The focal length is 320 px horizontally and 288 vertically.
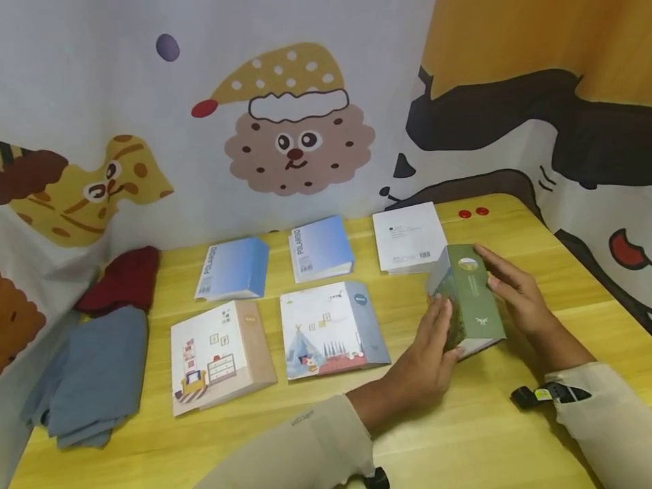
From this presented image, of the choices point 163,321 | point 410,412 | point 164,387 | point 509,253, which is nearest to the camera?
point 410,412

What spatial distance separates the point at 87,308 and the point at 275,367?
1.314 ft

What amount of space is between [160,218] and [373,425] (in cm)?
56.0

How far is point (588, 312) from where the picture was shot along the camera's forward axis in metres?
0.557

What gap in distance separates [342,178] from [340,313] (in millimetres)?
299

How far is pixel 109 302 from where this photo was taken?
24.87 inches

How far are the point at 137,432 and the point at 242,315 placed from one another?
0.240 metres

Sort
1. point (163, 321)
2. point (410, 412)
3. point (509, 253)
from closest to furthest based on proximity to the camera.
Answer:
1. point (410, 412)
2. point (163, 321)
3. point (509, 253)

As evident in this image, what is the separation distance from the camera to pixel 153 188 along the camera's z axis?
0.585 m

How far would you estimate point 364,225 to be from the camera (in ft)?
2.563

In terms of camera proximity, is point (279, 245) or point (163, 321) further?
point (279, 245)

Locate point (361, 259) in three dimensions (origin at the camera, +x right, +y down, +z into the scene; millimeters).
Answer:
(77, 36, 697)

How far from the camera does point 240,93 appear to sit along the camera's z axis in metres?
0.471

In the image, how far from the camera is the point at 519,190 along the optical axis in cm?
76.4

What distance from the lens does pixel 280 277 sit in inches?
26.72

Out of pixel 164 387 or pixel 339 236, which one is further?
pixel 339 236

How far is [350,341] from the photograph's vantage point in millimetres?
535

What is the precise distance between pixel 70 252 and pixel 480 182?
2.868 feet

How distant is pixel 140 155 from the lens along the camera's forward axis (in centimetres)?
53.7

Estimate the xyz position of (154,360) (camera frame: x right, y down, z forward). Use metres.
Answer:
(-0.302, 0.225, 0.561)

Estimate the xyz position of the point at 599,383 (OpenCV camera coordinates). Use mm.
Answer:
(344, 193, 404)

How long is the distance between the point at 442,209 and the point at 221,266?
53.8 centimetres

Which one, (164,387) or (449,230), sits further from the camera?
(449,230)
